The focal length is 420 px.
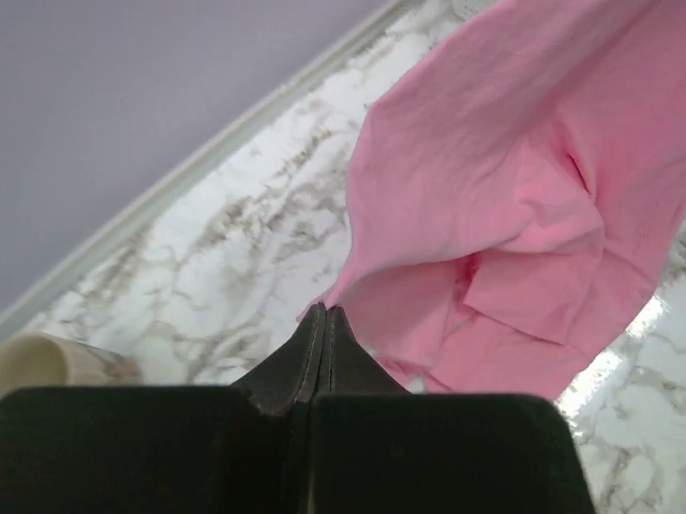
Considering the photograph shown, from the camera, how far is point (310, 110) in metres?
0.598

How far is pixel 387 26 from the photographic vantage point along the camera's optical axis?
0.631m

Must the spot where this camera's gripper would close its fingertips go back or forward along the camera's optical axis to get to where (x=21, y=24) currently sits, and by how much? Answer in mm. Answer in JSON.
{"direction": "forward", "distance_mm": 190}

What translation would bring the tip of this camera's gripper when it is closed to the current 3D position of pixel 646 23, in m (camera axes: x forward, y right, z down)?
(0.085, 0.176, -0.153)

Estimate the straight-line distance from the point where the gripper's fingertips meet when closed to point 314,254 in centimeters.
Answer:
38.6

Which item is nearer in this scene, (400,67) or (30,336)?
(30,336)

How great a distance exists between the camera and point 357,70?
612 mm

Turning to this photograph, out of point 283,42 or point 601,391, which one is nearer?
point 601,391

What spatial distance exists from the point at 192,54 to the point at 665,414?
0.651 m

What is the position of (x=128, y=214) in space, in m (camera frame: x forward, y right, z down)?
(0.575, -0.300, -0.066)

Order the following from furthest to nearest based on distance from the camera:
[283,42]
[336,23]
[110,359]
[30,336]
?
1. [336,23]
2. [283,42]
3. [110,359]
4. [30,336]

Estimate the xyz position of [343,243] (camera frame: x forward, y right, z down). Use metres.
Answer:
(0.533, -0.003, -0.023)

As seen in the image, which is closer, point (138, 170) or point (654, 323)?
point (654, 323)

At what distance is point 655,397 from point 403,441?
0.549 metres

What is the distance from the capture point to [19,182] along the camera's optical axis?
0.435 meters

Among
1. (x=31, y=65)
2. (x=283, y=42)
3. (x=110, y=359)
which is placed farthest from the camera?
(x=283, y=42)

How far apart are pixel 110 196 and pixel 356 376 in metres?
0.557

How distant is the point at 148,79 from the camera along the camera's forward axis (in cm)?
45.5

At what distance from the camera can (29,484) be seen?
0.098 ft

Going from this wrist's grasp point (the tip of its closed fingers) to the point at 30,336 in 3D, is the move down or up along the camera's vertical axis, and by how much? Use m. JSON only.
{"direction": "down", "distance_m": 0.052}

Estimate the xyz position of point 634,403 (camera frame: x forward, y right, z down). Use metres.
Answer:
(0.449, 0.312, 0.153)

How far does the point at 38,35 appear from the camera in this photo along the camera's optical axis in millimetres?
352

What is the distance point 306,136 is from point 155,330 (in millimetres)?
324

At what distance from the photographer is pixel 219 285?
20.94 inches

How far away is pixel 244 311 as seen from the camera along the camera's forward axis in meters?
0.519

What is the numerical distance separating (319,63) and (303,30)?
2.37 inches

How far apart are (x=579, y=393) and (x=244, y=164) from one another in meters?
0.501
